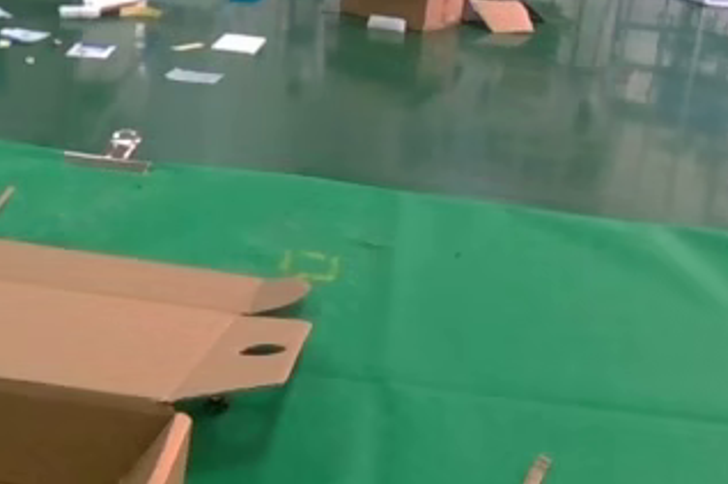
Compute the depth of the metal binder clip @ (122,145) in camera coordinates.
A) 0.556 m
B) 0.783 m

B) 0.783 m

